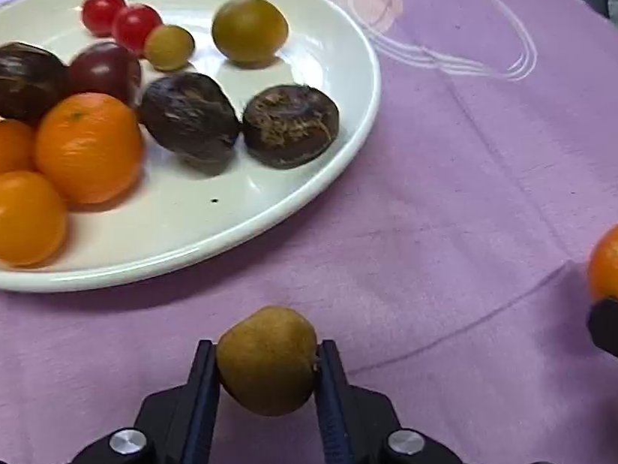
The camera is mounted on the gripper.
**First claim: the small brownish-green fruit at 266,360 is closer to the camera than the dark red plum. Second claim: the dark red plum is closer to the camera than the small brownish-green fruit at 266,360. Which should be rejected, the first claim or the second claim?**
the second claim

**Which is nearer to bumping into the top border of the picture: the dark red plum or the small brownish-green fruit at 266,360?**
the dark red plum

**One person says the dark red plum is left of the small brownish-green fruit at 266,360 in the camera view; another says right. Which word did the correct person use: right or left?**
left

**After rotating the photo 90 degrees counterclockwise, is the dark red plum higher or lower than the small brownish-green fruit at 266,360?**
lower

